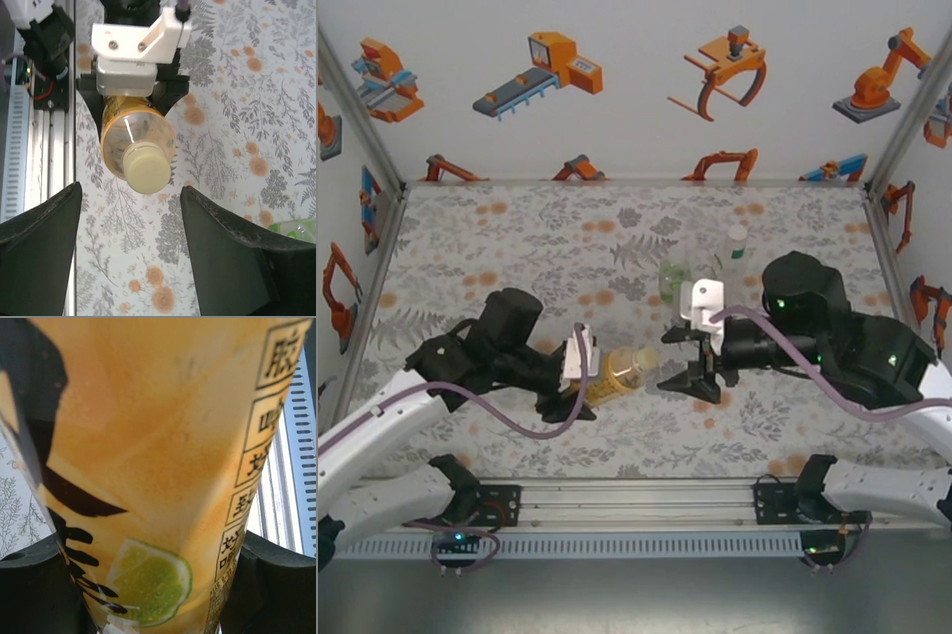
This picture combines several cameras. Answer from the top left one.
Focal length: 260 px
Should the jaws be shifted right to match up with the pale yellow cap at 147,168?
Yes.
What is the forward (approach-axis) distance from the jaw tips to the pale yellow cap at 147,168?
20 millimeters.
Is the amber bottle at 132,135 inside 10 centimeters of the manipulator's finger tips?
Yes.
